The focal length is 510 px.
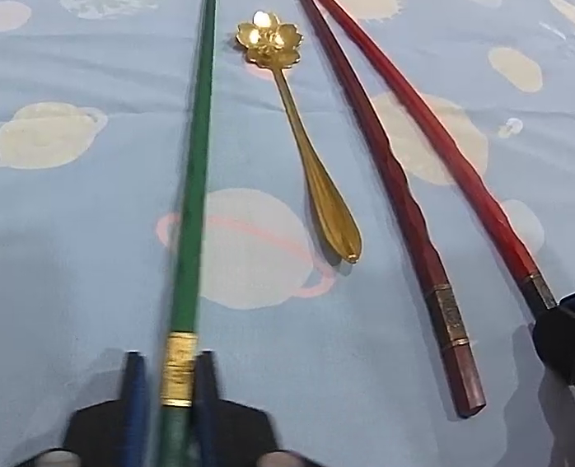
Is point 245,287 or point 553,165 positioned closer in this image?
point 245,287

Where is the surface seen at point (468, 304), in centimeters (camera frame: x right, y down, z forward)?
(6.0, 2.2, 15.7)

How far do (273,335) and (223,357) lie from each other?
1.5cm

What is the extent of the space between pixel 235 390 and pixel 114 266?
0.163 ft

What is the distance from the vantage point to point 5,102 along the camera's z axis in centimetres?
16.5

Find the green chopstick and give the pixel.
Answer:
[194, 161]

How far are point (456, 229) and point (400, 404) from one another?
68mm

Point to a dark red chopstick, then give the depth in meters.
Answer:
(409,217), 0.166 meters

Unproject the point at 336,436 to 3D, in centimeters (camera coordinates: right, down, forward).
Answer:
(1.5, 5.3, 12.6)

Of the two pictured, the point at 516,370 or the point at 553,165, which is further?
the point at 553,165

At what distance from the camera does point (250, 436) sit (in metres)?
0.091

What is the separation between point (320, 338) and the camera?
0.140 metres

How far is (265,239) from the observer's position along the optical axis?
0.154 m

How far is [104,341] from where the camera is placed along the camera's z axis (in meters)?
0.126

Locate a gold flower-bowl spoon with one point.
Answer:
(299, 129)

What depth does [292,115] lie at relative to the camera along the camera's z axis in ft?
0.614

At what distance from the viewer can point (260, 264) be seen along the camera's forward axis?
0.149 meters

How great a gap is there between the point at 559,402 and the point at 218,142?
5.80 inches

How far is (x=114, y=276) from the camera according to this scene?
137 millimetres
